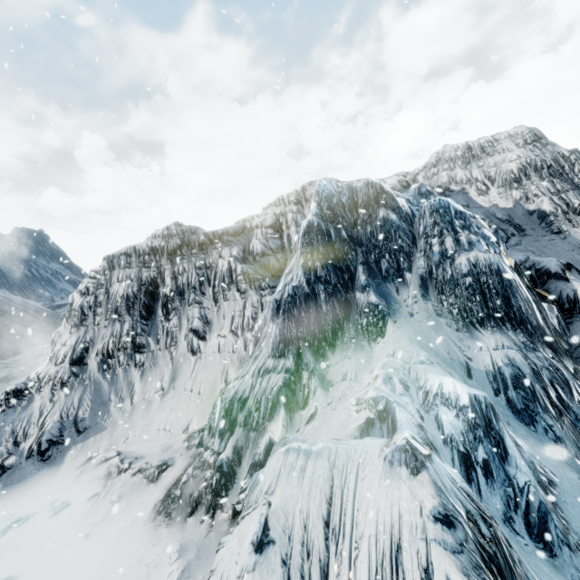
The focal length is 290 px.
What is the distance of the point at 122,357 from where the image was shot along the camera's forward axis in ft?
27.4

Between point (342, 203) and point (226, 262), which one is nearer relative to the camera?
point (342, 203)

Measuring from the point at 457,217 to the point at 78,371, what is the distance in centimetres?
1076

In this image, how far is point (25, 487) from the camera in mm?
5895

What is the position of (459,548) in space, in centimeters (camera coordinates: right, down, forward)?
(121, 185, 207)

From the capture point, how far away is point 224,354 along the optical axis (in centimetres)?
808

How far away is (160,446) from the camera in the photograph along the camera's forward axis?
6164 millimetres

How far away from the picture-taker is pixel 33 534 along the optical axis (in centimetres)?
482

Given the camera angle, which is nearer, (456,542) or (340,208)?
(456,542)

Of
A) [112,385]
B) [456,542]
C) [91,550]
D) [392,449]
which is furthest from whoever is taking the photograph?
[112,385]

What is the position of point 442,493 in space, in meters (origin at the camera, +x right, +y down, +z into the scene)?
(1.24, 1.65, 2.35)

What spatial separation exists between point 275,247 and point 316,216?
9.62 feet

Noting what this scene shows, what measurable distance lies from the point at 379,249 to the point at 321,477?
18.6 ft

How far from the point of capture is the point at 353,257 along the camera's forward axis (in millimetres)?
7348

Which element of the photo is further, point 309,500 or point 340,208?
point 340,208

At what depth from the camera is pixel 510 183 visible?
28.6 ft

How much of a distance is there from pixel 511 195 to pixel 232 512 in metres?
10.6

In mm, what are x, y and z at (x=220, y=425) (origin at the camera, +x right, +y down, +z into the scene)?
(-1229, 2402, 5141)

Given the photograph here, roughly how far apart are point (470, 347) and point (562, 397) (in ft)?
4.17

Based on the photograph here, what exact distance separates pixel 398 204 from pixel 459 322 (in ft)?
13.4

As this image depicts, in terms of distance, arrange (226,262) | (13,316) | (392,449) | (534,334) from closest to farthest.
1. (392,449)
2. (534,334)
3. (226,262)
4. (13,316)

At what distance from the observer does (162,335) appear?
8828 mm

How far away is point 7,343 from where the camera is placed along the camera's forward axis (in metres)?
22.0
